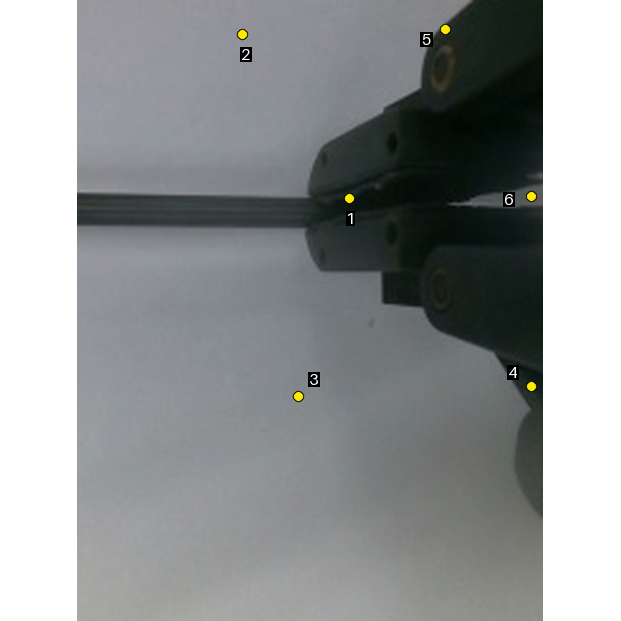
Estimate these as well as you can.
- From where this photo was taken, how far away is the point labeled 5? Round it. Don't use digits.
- six centimetres
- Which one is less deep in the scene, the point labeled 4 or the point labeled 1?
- the point labeled 4
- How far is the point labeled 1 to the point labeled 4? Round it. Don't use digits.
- four centimetres
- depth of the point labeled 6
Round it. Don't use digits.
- ten centimetres
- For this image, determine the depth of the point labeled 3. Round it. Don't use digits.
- twelve centimetres
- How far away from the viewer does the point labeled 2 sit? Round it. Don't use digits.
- eleven centimetres
